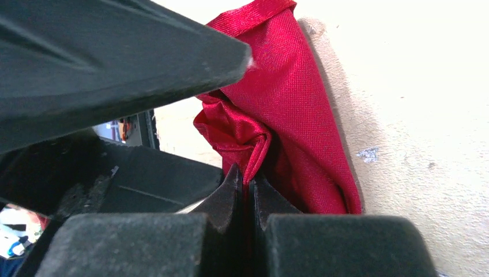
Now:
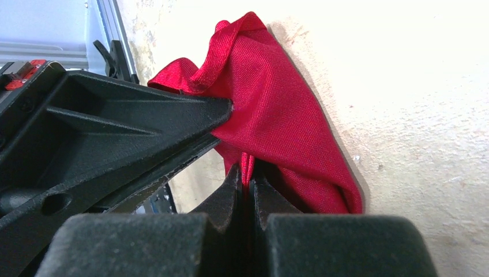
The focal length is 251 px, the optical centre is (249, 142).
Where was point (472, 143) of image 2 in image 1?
out of view
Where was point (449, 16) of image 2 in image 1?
out of view
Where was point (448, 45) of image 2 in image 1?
out of view
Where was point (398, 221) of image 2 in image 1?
on the gripper
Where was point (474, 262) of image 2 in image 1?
out of view
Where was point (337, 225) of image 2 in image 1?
on the gripper
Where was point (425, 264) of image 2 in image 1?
on the gripper
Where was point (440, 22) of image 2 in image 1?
out of view
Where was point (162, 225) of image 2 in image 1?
on the gripper
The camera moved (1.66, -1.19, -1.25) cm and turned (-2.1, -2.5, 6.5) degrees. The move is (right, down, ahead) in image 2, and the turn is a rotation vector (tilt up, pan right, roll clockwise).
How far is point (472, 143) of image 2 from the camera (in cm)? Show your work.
Same point in image 1: out of view, so can't triangulate
Depth: about 7.2 cm
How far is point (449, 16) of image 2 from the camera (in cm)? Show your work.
Same point in image 1: out of view, so can't triangulate
Depth: about 7.2 cm
